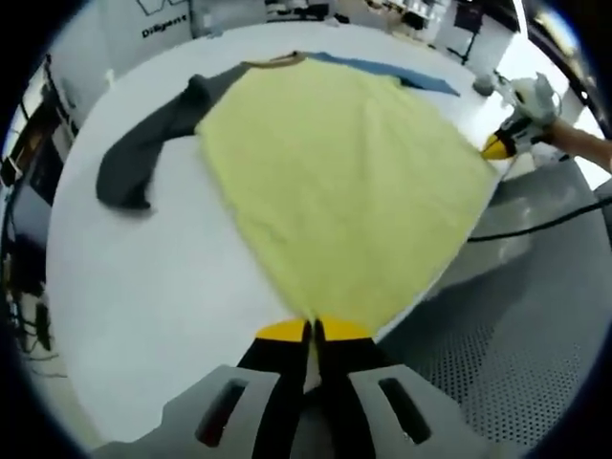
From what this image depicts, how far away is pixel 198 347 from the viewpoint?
4.66 inches

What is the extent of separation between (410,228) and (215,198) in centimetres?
18.4

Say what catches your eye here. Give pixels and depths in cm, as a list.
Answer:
- white worktop [143, 287]: 14.0 cm
- garment [344, 181]: 17.2 cm

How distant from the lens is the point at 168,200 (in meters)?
0.192

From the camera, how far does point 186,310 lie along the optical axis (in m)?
0.133

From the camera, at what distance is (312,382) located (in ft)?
0.340

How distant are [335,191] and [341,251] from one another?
0.053 meters

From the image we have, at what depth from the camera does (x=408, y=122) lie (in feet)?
0.725

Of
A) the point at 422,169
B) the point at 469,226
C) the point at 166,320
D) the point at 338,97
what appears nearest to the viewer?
the point at 166,320

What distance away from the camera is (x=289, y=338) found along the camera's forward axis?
0.281 feet

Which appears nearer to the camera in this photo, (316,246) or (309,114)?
(316,246)

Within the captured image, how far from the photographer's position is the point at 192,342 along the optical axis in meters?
0.120

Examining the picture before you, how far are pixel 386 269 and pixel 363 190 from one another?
6.8cm

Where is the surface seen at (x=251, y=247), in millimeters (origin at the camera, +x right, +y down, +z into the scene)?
(-46, 14, 156)

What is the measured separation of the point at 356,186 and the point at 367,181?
1.2cm

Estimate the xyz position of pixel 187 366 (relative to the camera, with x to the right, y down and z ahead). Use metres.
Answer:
(-0.095, 0.107, 0.109)

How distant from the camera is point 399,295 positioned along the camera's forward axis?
130 millimetres

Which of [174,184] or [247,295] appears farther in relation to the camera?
[174,184]
